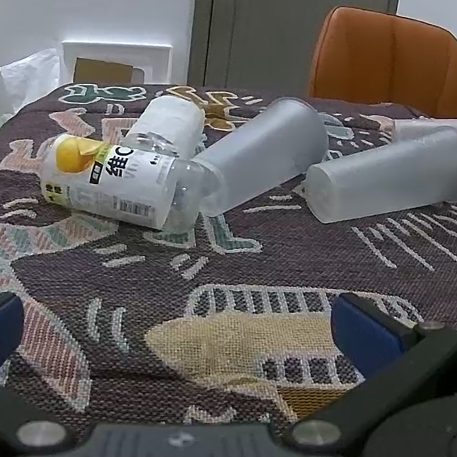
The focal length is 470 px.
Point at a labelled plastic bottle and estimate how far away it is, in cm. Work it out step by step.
Pixel: (122, 183)
Edges: (42, 163), (199, 201)
Span in pixels = sqrt((199 - 42)^2 + (201 - 163)^2) = 162 px
Physical span: about 13.4 cm
Depth = focal length * physical span / span in pixels = 470 * 13.4 / 162 = 38.9 cm
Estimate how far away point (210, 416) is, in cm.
23.7
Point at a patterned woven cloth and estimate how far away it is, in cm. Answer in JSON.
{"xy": [210, 322], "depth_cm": 30.5}
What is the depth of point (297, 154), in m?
0.454
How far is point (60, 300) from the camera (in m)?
0.305
